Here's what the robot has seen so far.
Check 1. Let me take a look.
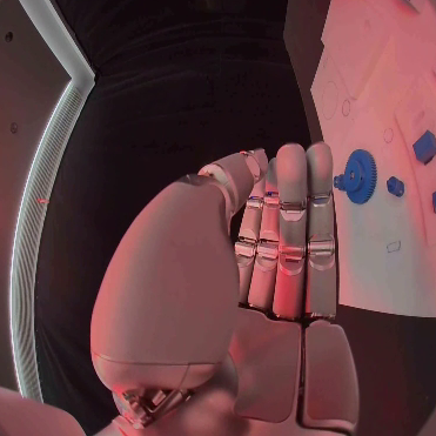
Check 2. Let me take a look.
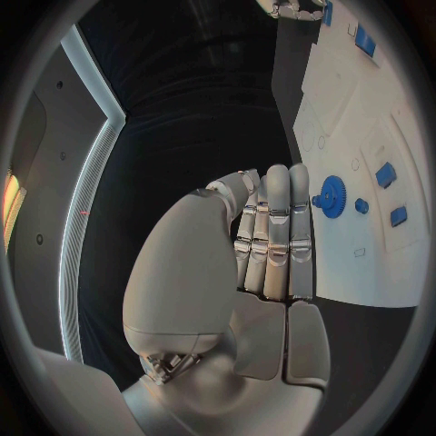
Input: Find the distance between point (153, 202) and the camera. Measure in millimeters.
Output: About 778 mm.
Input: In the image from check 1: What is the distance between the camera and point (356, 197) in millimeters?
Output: About 169 mm.
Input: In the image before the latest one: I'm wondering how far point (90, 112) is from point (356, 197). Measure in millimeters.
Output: About 1972 mm.
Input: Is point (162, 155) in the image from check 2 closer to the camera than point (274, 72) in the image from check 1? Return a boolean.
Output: False
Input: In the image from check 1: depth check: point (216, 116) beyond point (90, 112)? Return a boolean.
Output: False
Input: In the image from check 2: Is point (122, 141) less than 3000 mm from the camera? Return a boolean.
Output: True
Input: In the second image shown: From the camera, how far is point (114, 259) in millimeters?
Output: About 815 mm.
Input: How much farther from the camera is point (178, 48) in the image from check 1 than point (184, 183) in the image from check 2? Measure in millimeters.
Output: 197 mm.
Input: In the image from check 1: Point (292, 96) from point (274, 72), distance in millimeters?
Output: About 177 mm.
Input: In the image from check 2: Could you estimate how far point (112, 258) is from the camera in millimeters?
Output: About 826 mm.
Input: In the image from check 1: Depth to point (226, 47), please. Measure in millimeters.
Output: About 813 mm.
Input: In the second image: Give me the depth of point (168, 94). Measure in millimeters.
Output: About 1116 mm.
